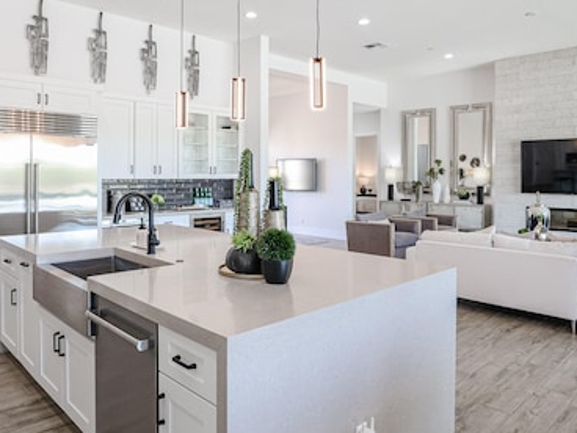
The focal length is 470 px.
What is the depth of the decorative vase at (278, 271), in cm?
197.1
